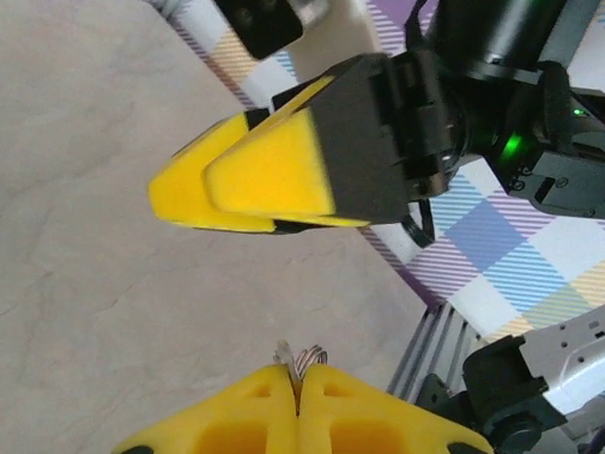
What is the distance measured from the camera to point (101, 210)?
0.43m

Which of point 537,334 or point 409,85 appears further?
point 537,334

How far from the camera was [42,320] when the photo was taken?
1.077 ft

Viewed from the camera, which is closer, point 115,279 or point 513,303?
point 115,279

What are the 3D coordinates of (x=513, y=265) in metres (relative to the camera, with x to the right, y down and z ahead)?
(0.331, 0.060, 0.744)

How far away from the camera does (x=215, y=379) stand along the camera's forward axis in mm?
391

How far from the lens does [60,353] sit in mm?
321

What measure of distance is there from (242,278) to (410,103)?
1.133 feet

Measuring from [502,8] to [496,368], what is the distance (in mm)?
347

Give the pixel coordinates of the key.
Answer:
(289, 356)

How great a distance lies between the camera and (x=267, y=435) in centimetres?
6.8

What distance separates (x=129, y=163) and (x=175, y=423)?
471 millimetres

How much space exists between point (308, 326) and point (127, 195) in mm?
234

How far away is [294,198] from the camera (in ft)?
0.48

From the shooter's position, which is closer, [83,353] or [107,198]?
[83,353]

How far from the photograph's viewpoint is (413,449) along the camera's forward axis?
0.209 ft

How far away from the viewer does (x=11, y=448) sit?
0.27 metres

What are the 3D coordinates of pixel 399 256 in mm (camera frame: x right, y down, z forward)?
(167, 51, 816)
